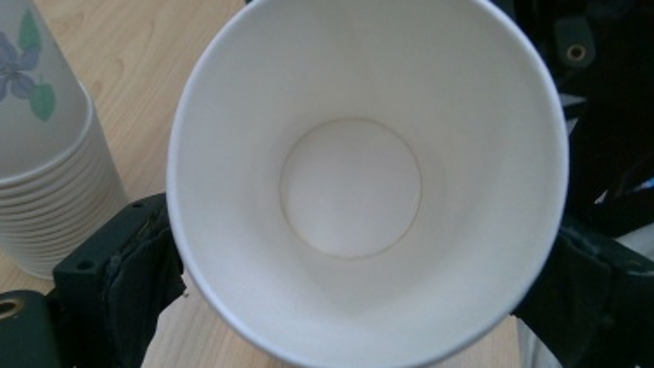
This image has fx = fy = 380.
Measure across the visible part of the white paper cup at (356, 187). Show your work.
True span ≈ 7.2 cm
Edges: (168, 187), (564, 187)
Span in pixels = 564 − 168 = 396 px
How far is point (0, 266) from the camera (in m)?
0.218
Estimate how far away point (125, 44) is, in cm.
33.9
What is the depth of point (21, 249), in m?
0.187
